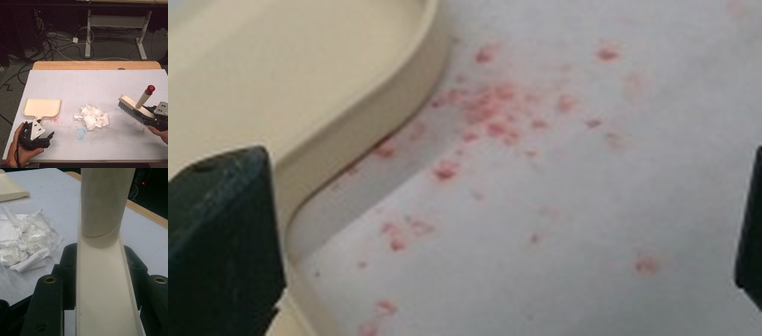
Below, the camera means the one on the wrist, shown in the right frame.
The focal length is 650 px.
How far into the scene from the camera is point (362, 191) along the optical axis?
15.7 centimetres

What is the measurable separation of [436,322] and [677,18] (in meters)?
0.095

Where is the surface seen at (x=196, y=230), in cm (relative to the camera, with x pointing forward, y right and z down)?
(7.7, -3.2, 0.8)

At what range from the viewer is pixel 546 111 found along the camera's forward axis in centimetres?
15.7

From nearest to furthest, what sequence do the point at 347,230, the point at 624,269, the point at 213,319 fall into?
the point at 213,319, the point at 624,269, the point at 347,230

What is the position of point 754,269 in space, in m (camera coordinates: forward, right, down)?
(0.094, 0.043, 0.015)

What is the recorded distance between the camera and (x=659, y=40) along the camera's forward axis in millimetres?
160

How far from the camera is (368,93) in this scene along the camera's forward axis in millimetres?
149

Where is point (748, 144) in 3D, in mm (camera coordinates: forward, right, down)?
(138, 61, -5)

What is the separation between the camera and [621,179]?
141 mm

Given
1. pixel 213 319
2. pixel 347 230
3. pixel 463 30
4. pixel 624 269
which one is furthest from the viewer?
pixel 463 30

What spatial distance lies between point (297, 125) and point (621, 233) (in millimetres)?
90

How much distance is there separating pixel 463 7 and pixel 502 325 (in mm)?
94

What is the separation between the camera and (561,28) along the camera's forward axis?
17.0 centimetres

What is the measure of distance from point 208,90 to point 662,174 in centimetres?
13.0

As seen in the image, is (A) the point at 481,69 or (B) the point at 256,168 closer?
(B) the point at 256,168

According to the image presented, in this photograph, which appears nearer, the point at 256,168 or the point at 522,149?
the point at 256,168

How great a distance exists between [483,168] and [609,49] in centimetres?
4.4

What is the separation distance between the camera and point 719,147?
14.0 centimetres

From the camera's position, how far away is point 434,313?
13.5 cm

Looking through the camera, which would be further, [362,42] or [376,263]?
[362,42]

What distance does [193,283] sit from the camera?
0.074 metres

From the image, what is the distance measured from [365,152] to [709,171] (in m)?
0.082
